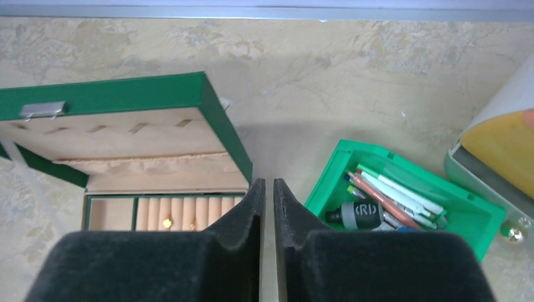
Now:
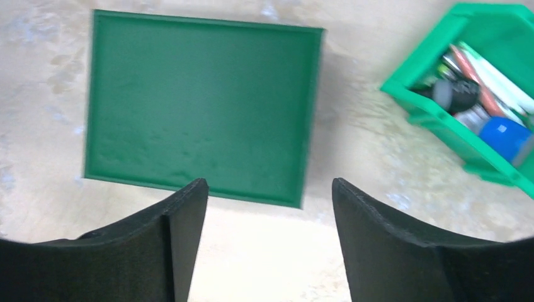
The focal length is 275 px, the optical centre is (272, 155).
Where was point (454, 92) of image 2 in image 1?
[356, 215]
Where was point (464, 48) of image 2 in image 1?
[362, 170]
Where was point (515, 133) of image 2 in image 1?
hidden
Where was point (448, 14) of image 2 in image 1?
[338, 148]
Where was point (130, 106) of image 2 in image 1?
hidden
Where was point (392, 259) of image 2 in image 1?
on the gripper
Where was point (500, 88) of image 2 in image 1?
[403, 198]
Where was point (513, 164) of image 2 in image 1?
hidden
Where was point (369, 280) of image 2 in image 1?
on the gripper
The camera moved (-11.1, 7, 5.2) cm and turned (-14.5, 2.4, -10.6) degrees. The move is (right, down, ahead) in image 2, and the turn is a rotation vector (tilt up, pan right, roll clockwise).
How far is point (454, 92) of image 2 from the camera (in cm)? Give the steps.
Same point in image 1: (356, 215)
Lens distortion: small
Corrected for the turn = (356, 215) rotated by (14.5, -2.4, 10.6) degrees = (336, 157)
Shift in x = 336 - 454 = -118 px
Pixels from centre = 336 - 272 = 64 px
Depth = (focal length * move right - pixels from centre * move ahead) / shift = (275 * (-11.1) - 64 * 5.2) / (-118) = (-3052.5 - 332.8) / (-118) = -3385.3 / (-118) = 28.7 cm
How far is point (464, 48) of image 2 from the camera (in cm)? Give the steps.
Same point in image 1: (362, 170)
Lens distortion: small
Corrected for the turn = (362, 170) rotated by (14.5, -2.4, 10.6) degrees = (352, 116)
Shift in x = 352 - 464 = -112 px
Pixels from centre = 352 - 272 = 80 px
Depth = (focal length * move right - pixels from centre * move ahead) / shift = (275 * (-11.1) - 80 * 5.2) / (-112) = (-3052.5 - 416) / (-112) = -3468.5 / (-112) = 31.0 cm
